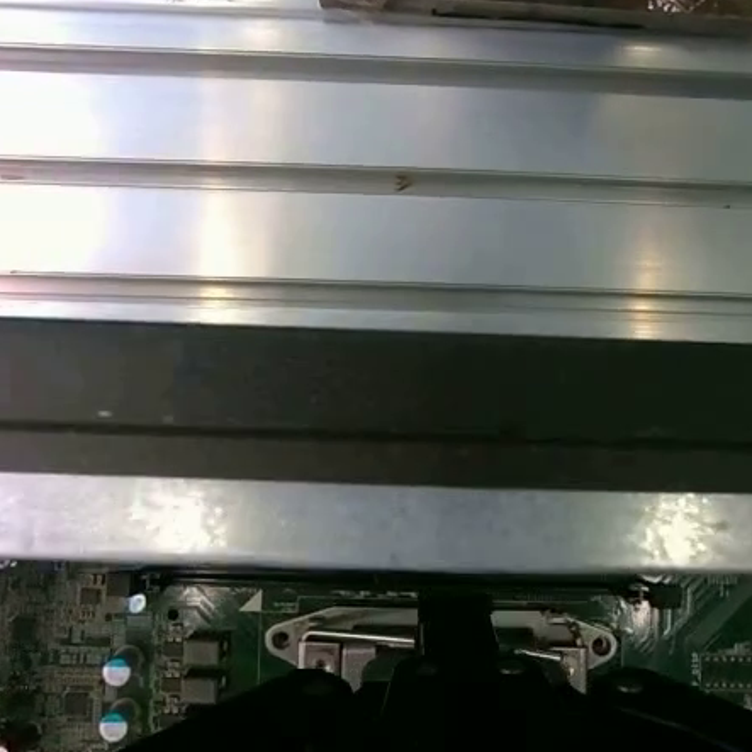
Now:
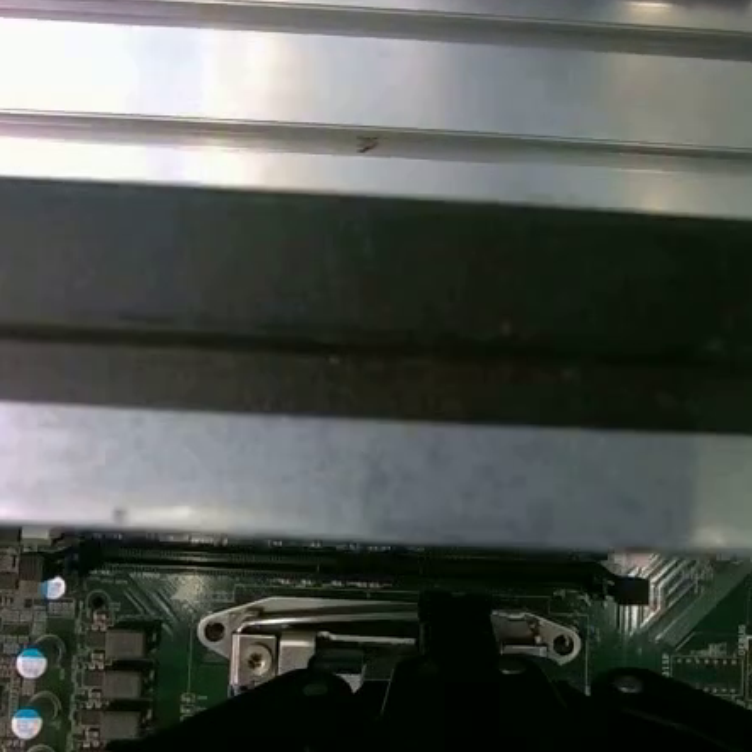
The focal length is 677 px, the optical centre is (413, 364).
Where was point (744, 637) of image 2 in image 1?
out of view
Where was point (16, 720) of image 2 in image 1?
[103, 724]
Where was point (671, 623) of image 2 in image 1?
[699, 625]
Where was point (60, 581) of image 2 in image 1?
[141, 596]
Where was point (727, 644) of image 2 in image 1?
[751, 642]
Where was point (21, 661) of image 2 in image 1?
[107, 670]
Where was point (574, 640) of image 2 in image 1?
[611, 642]
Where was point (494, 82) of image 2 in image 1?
[522, 124]
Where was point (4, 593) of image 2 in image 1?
[86, 608]
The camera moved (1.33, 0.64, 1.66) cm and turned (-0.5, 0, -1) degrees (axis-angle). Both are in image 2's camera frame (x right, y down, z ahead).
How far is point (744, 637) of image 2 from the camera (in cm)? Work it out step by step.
Same point in image 1: out of view, so can't triangulate
Estimated depth ≈ 18.4 cm
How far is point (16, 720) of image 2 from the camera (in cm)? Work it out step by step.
Same point in image 1: (103, 724)
Lens distortion: small
With the camera's turn undone = (103, 724) rotated by (0.5, 0, 1) degrees = (98, 711)
Parallax in x = 98 − 16 = 82 px
Pixels from centre = 98 − 413 = -315 px
Depth = (focal length × move right − pixels from centre × move ahead) ÷ parallax = (677 × 1.33 − (-315) × 1.66) ÷ 82 = (900.41 − (-522.9)) ÷ 82 = 1423.31 ÷ 82 = 17.4 cm
